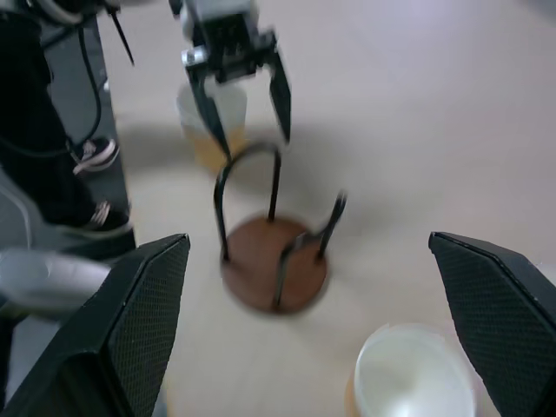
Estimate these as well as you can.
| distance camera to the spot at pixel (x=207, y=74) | 27.5 centimeters |
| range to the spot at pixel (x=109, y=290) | 6.8 centimeters |
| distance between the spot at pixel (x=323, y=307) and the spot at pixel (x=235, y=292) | 8.2 centimeters |
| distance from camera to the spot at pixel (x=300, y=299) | 31.3 centimeters |
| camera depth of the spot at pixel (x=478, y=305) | 8.0 centimeters |
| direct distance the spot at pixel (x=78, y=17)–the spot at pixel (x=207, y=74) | 16.1 centimeters |
